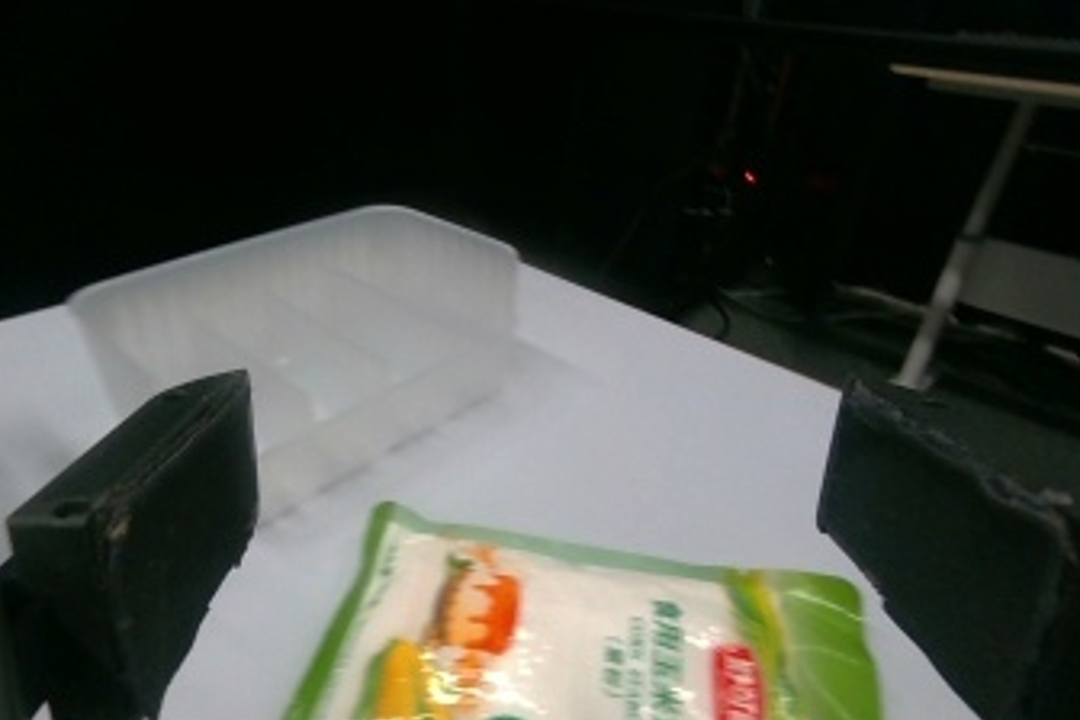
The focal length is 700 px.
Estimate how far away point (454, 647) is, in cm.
26.2
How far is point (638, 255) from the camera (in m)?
1.776
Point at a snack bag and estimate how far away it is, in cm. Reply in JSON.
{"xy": [522, 650], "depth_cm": 26.3}
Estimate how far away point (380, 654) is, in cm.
26.3
